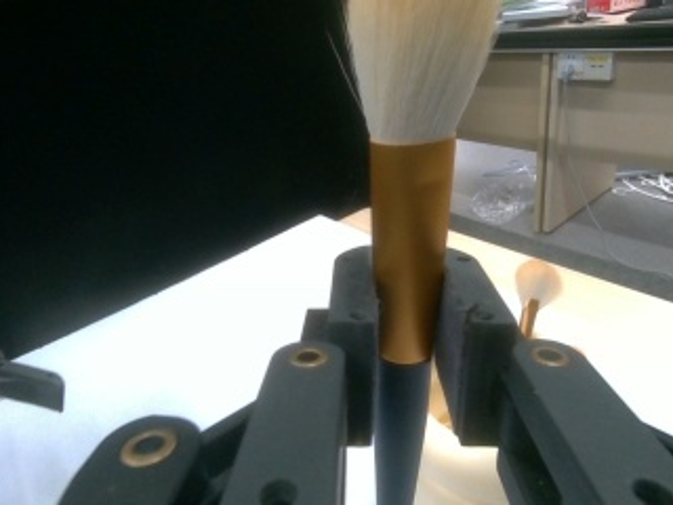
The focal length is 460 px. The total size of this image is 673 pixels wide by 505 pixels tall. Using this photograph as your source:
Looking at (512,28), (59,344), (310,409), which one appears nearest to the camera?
(310,409)

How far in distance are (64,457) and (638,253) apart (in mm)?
1792

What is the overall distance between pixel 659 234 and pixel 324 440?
202.8 centimetres

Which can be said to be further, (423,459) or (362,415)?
(423,459)

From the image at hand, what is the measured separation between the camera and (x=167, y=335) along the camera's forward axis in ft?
1.562

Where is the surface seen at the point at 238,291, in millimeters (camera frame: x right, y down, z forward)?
(-111, 44, 527)

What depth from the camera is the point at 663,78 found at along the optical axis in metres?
1.293

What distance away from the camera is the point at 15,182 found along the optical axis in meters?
0.845

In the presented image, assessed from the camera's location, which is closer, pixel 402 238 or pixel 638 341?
pixel 402 238

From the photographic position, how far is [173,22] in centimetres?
97.1

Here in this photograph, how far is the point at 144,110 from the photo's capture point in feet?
3.139

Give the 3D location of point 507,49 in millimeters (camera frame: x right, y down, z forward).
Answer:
(584, -690, 1521)

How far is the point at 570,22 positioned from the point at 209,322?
149.4 cm

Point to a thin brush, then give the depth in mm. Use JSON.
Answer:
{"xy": [533, 289], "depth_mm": 244}

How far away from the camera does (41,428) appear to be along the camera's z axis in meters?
0.391

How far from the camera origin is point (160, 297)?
1.787ft

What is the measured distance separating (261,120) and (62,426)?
895mm

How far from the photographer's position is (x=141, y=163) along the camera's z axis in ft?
3.202
